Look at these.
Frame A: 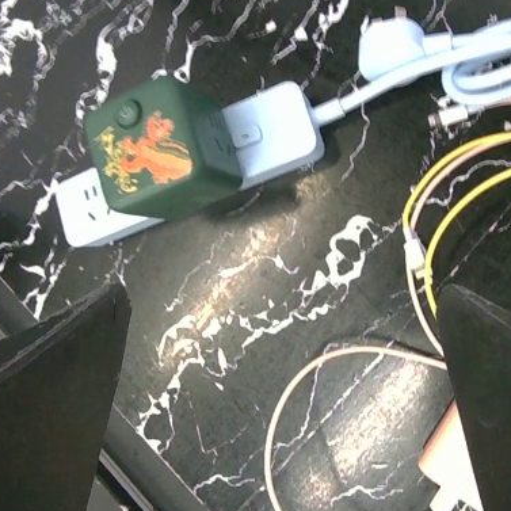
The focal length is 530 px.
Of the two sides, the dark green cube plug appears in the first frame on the left.
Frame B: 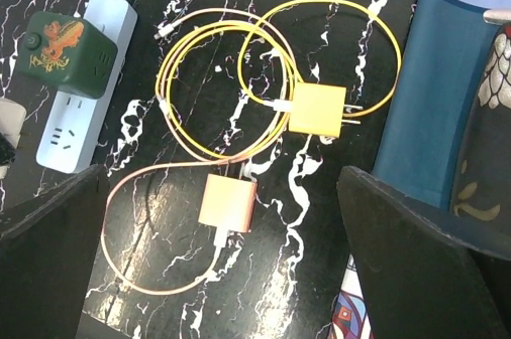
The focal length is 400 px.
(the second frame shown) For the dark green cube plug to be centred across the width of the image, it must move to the right.
